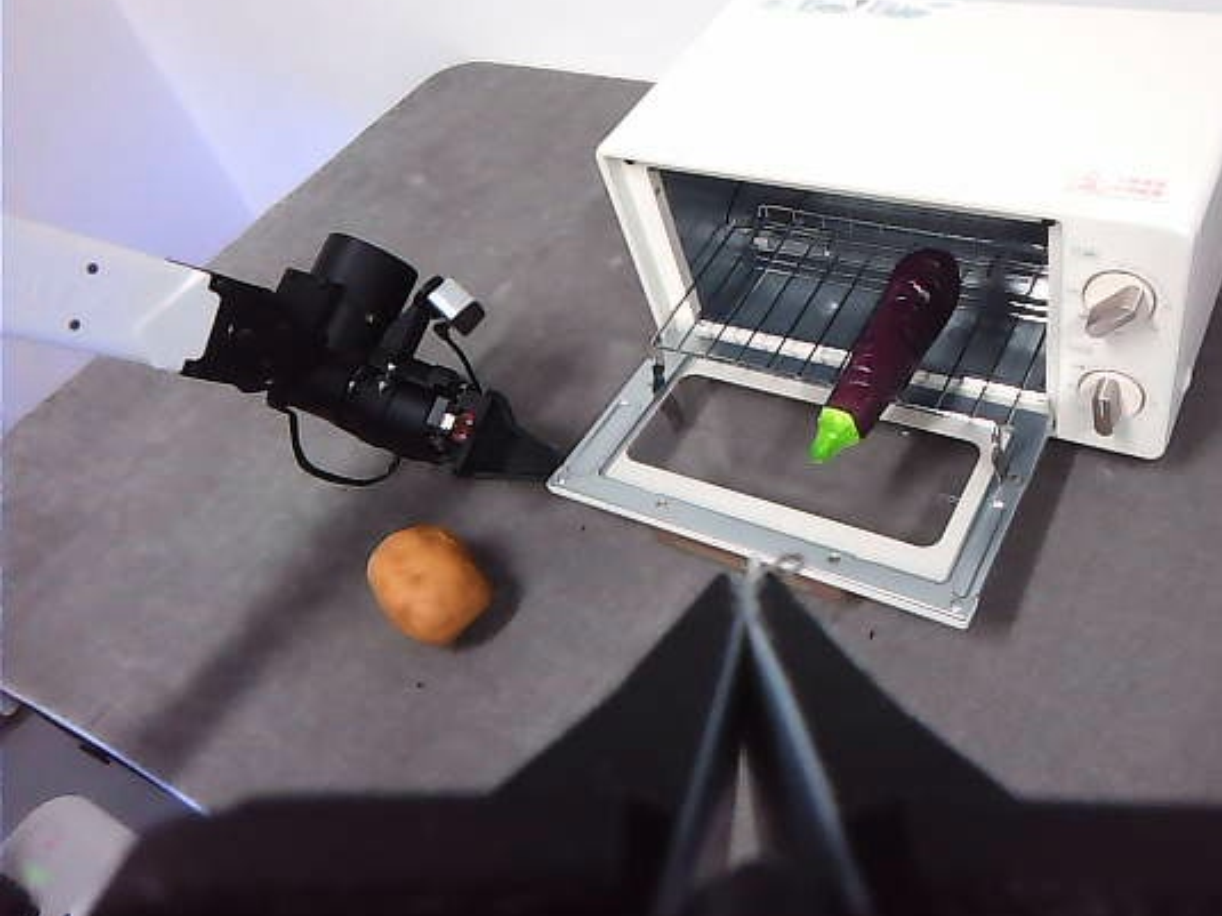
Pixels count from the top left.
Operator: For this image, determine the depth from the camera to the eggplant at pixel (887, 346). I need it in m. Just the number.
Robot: 0.615
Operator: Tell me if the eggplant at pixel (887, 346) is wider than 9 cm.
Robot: no
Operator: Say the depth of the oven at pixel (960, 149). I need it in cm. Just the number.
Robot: 57.7
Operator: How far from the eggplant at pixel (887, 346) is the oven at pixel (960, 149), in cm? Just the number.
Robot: 12.0
